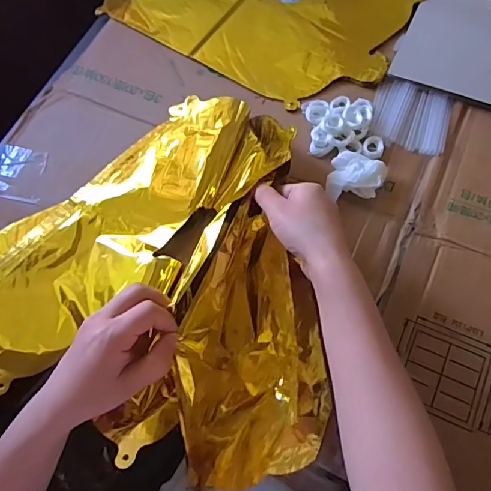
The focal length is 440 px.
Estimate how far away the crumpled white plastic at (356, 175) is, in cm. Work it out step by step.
Opposite edges: (326, 176), (386, 176)
True span: about 6.3 cm
Apparent span = 386 - 326 = 60 px
Distance from the camera = focal length * true span / apparent span = 440 * 6.3 / 60 = 46.2 cm
